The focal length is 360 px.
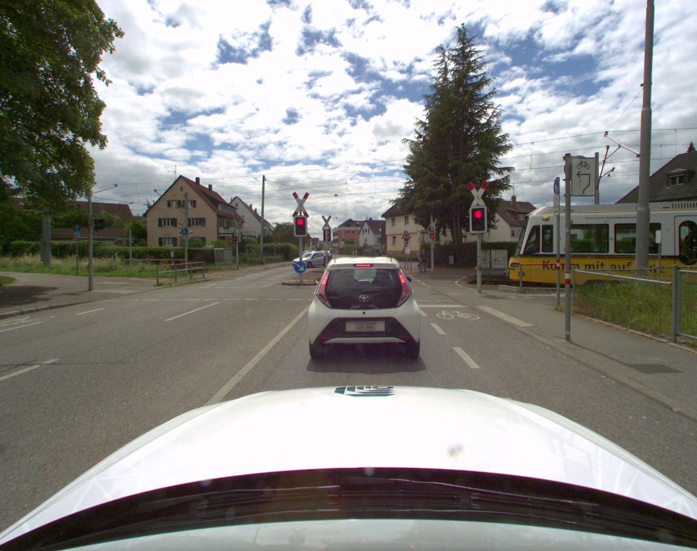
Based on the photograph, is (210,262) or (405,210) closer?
(405,210)

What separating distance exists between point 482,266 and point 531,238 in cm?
1103

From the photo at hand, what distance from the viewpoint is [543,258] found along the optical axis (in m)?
15.2

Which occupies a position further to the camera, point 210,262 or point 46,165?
point 210,262

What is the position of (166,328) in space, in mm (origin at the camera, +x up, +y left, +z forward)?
(-1049, 3723, 7568)

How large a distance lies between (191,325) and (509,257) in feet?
44.3

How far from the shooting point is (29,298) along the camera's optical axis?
12264 mm

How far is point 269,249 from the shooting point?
54.6 m

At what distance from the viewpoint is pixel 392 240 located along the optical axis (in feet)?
185

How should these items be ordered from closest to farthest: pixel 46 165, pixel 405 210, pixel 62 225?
pixel 46 165 → pixel 405 210 → pixel 62 225

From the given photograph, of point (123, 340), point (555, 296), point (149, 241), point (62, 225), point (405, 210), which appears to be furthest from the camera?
point (62, 225)

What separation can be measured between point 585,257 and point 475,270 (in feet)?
35.4

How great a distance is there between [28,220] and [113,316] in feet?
191

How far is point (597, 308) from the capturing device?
25.0 ft

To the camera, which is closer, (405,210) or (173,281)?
(173,281)

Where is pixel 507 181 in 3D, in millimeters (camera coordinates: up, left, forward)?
(6508, -11147, 24472)

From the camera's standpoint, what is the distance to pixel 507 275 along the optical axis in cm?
1609

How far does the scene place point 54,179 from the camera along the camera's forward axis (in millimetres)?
14035

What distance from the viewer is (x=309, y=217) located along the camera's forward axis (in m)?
17.5

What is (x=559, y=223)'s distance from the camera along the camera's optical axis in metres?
14.8

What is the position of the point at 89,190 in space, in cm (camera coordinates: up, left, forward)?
(389, 1187, 1667)

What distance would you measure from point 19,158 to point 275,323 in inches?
361

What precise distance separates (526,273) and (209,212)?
162 feet
